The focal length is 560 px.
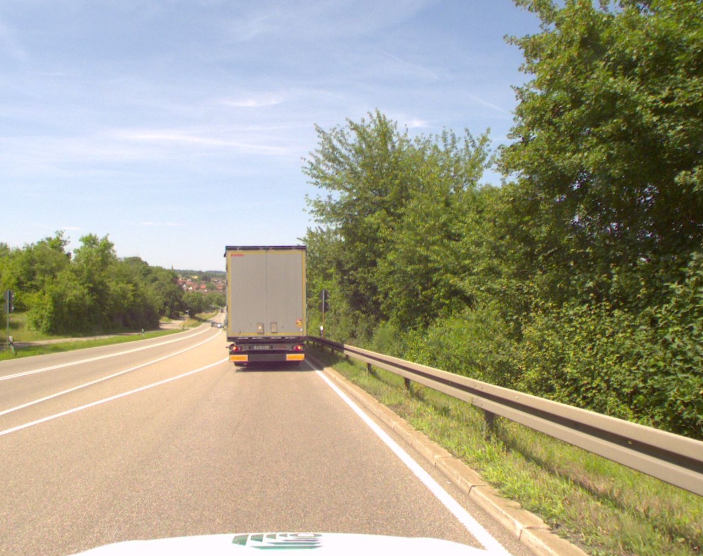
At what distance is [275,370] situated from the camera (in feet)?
57.8

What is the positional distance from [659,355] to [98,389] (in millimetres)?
11019

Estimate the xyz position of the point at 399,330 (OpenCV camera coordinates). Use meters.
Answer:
(1.71, 2.09, 22.36)

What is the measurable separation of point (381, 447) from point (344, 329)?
2647 cm

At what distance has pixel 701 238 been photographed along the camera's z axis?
782 centimetres

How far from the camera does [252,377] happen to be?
1517 cm

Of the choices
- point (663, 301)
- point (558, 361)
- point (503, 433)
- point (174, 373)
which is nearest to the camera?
point (503, 433)

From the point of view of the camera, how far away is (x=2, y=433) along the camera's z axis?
23.4ft

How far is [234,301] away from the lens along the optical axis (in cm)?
1710

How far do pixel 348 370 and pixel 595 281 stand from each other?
26.9 feet

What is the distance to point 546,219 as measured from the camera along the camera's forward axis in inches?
381

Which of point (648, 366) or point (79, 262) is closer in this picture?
point (648, 366)

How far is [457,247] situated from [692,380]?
34.1 ft

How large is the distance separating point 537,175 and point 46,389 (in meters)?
11.4

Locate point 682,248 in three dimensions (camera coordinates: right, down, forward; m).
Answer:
(4.22, -0.34, 8.09)

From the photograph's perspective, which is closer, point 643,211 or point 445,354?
point 643,211

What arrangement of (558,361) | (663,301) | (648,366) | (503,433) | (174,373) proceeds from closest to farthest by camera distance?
(503,433) → (648,366) → (663,301) → (558,361) → (174,373)

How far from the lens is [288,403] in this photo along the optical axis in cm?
1053

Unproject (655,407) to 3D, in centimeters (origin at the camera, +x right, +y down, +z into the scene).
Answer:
(344, 151, 697)

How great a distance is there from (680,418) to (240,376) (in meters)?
11.2

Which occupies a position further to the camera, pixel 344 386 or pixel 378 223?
pixel 378 223

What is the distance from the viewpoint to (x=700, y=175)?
703 centimetres

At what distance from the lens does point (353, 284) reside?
32.5m
